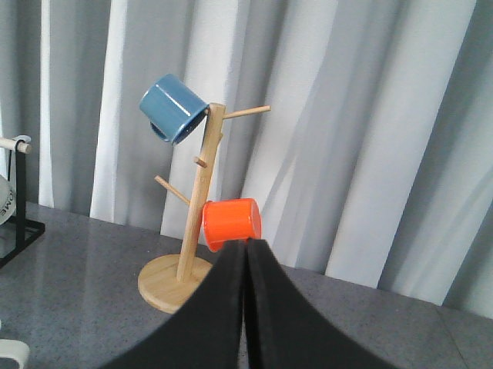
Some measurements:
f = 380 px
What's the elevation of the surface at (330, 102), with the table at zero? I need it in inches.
12.0
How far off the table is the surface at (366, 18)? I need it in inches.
17.0
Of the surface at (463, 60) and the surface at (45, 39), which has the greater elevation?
surface at (463, 60)
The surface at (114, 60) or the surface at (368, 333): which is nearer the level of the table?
surface at (368, 333)
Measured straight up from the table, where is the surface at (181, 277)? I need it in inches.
0.8
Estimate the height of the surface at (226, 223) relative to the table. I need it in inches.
5.4
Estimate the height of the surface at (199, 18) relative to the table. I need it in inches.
15.0
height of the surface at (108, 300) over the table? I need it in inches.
0.0
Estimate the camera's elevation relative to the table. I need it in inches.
15.3
